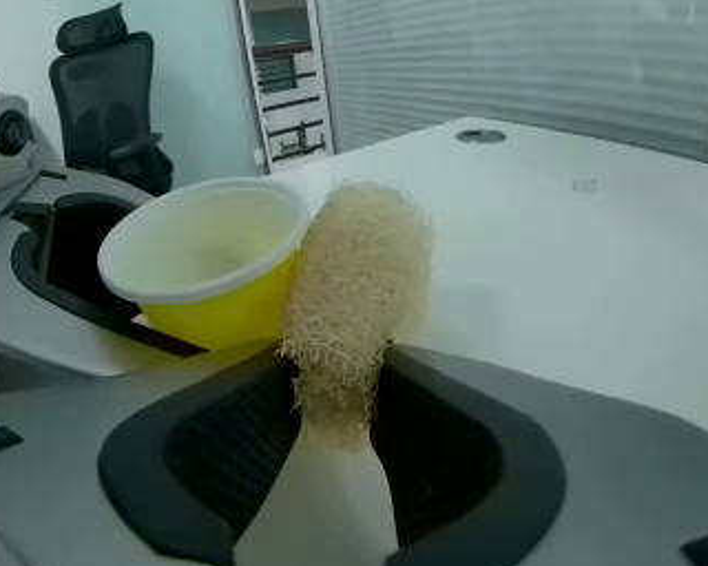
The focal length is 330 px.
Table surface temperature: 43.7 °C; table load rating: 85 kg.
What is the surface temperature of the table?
43.7 °C
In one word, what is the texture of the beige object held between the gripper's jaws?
Fibrous
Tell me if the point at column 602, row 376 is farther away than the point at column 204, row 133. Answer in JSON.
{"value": false}
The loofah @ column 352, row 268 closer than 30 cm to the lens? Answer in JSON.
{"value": true}
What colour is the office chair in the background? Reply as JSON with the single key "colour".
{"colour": "black"}
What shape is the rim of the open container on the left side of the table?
The rim is round.
